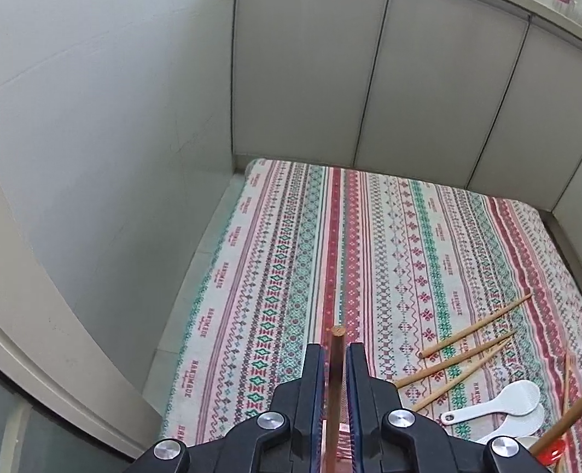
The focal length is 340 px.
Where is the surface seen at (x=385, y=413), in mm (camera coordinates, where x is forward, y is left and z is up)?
(74, -23, -44)

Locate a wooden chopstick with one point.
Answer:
(335, 391)

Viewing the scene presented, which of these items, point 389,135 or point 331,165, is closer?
point 389,135

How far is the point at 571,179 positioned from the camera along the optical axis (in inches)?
35.84

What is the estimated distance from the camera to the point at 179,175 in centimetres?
72.4

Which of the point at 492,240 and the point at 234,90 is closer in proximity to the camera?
the point at 492,240

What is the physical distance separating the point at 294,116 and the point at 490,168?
2.200ft

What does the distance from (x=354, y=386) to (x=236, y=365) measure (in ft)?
0.874

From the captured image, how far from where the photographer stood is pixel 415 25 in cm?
72.9

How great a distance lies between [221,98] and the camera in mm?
895

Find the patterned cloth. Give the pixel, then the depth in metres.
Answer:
(291, 255), 0.455 metres

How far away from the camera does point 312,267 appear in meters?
0.441

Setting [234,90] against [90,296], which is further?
[234,90]

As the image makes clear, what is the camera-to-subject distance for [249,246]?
0.462m

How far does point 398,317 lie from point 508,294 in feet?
0.641

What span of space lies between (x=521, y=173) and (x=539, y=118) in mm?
225

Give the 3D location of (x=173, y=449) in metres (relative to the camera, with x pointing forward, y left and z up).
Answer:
(0.064, 0.030, -0.049)

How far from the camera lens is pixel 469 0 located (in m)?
0.639

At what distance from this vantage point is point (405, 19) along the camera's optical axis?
0.725 metres
